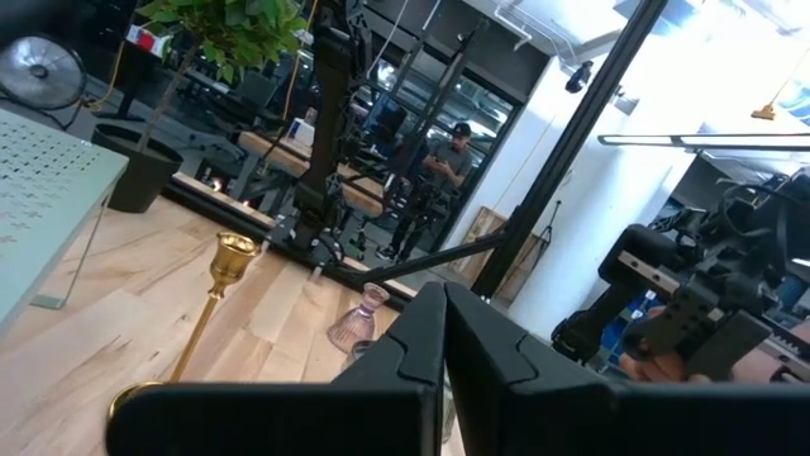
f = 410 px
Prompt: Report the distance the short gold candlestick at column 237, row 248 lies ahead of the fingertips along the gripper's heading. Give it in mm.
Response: 179 mm

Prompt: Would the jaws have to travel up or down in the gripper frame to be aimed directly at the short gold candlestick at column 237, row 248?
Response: down

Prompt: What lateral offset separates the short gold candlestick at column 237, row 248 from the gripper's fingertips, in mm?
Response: left: 135 mm

